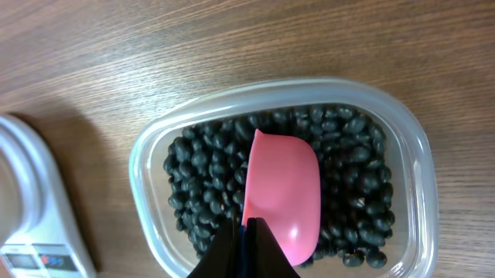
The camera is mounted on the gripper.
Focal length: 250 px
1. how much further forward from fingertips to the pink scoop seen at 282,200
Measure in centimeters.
~2.5 cm
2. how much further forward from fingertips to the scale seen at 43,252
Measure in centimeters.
~14.2 cm
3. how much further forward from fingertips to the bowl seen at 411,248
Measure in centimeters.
~1.2 cm
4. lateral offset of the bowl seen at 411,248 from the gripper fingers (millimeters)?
right by 77 mm
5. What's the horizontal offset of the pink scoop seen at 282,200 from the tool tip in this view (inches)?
right by 0.7 in
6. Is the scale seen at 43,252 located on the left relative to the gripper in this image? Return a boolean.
true
